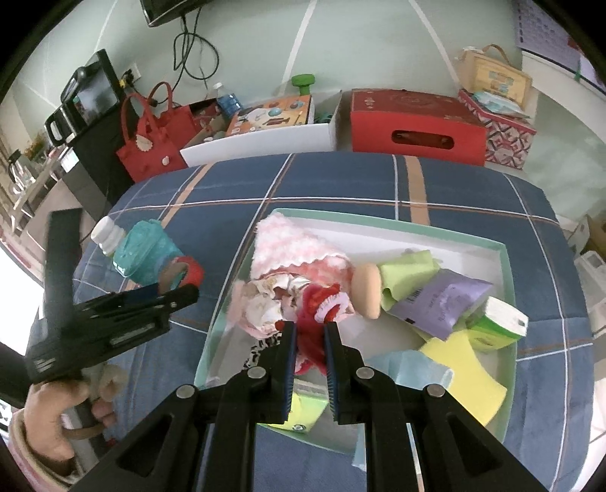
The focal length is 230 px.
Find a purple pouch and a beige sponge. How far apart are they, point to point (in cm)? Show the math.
Purple pouch: pixel (443, 299), depth ≈ 16.6 cm
Beige sponge: pixel (366, 290), depth ≈ 18.6 cm
Difference across the image ≈ 6.3 cm
Depth difference = 18.6 - 16.6 = 2.0 cm
Straight-line distance = √(difference across the image² + depth difference²) = √(6.3² + 2.0²) = 6.6 cm
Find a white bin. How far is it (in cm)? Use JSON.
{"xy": [261, 144], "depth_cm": 46.6}
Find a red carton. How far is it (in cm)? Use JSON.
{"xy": [413, 129], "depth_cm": 40.9}
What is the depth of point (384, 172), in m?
0.35
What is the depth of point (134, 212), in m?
0.44
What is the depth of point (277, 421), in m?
0.06
